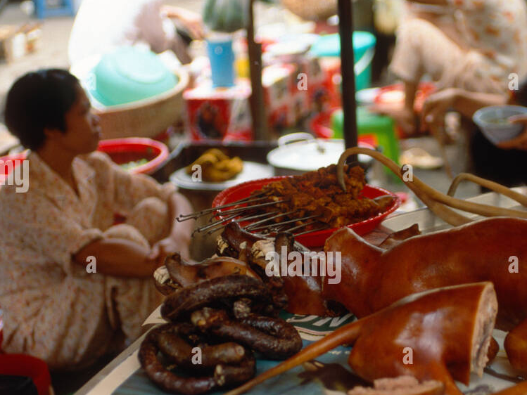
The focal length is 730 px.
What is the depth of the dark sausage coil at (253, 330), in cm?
141.8
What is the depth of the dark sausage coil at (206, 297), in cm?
142.7
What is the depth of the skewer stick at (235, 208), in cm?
190.4
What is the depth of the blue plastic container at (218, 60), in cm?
531.2
